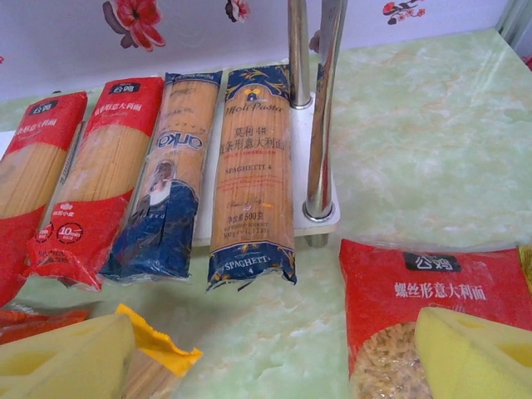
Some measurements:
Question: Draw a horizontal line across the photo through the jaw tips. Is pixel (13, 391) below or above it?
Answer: below

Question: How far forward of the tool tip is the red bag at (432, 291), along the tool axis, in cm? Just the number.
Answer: 15.5

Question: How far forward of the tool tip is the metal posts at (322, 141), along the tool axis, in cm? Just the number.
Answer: 14.7

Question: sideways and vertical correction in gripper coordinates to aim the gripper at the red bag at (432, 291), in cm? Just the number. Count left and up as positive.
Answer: [-14.3, -12.0]

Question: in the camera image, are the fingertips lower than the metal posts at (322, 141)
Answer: yep

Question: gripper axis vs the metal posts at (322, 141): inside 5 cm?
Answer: yep

